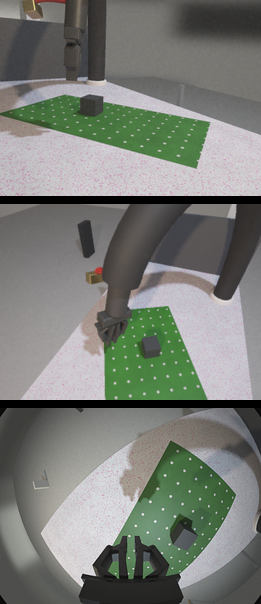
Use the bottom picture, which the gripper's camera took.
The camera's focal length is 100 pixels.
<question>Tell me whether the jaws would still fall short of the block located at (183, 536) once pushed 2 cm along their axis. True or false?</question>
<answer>True.</answer>
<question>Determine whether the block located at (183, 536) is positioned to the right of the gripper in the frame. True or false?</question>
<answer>True.</answer>
